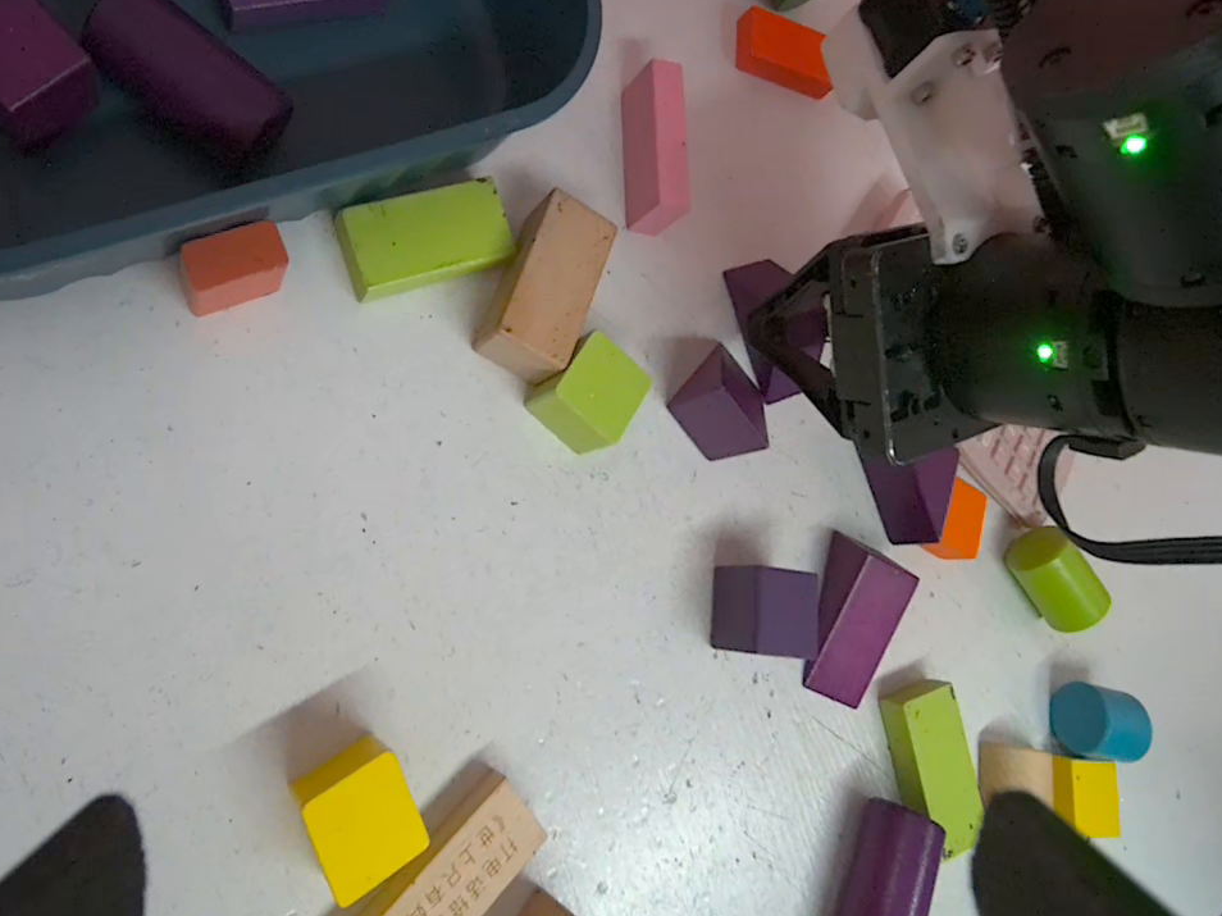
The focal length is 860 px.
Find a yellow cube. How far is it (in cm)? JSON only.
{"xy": [361, 814], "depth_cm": 24.7}
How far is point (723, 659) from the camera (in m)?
0.336
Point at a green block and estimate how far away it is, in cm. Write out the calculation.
Pixel: (420, 237)
Edges: (345, 257), (505, 215)
Size in pixels = sqrt((505 - 345)^2 + (257 - 215)^2) = 165 px
Physical size: about 6.0 cm
Distance from the camera = focal length * physical size / size in pixels = 860 * 6.0 / 165 = 31.3 cm
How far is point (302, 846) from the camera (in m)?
0.265
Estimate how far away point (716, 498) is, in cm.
34.9
